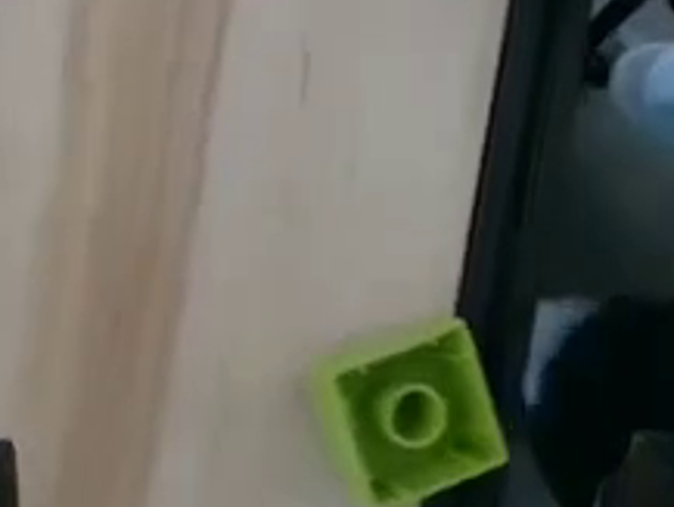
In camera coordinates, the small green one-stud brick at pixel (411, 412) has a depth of 21.6 cm.
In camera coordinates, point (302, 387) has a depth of 22.6 cm.
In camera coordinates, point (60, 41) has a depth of 20.8 cm.
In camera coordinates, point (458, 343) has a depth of 21.7 cm.
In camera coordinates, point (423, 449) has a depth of 22.0 cm.
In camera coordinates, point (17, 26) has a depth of 20.5 cm.
